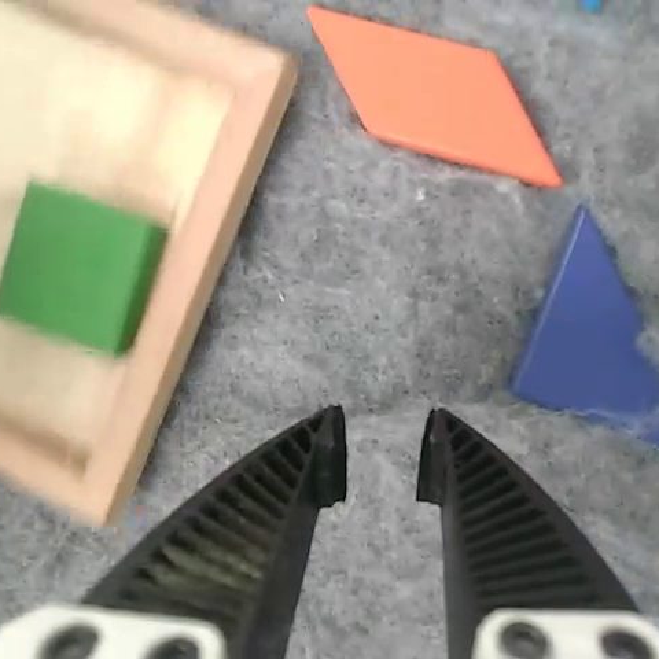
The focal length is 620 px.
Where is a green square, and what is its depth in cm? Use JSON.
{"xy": [83, 257], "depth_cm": 16.2}
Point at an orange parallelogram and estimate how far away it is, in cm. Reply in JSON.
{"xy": [430, 95], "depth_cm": 14.9}
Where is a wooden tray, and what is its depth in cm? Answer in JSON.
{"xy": [128, 103], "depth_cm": 16.6}
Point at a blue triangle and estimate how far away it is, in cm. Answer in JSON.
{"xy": [584, 364], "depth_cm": 14.8}
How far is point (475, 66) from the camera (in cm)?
14.7
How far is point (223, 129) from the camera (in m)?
0.158
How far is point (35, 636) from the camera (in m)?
0.071
